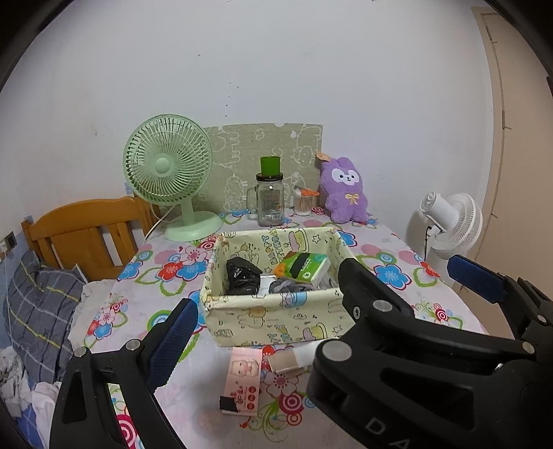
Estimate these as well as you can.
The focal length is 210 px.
- What's the z-distance of the point at (132, 167) from the camera? Give it in centimetres. Digits only.
= 38.0
- Range to the point at (120, 269)? Give it in centimetres. Digits only.
= 70.9
- How far off is the point at (316, 110) from whoever took this picture? Give it in centimetres. Digits only.
= 58.1
- Checking: how far is the point at (162, 133) from my camera right now? Give it in centimetres. Digits only.
= 36.1
- Along the viewing direction, how far away is the point at (214, 287)? Give it in centimetres. Digits only.
= 25.3
- Are the camera and the point at (446, 275) separated by more than 60 cm? Reply YES or NO.
= YES
- Quick one: depth of the point at (262, 59)? Give it in centimetres. Digits only.
= 47.3
